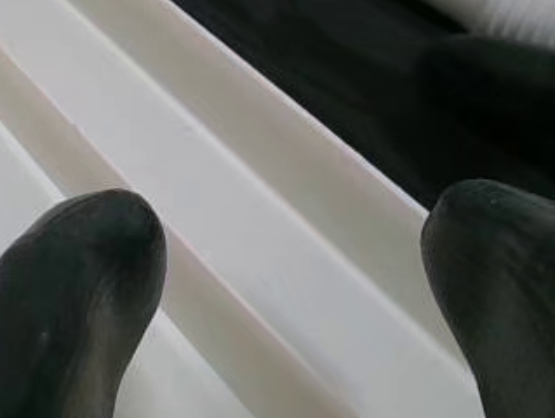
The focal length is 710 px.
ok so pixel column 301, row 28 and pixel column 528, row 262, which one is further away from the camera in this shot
pixel column 301, row 28
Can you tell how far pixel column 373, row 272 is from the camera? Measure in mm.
roughly 176 mm
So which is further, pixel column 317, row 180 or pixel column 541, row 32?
pixel column 541, row 32
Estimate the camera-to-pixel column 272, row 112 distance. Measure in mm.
roughly 194 mm
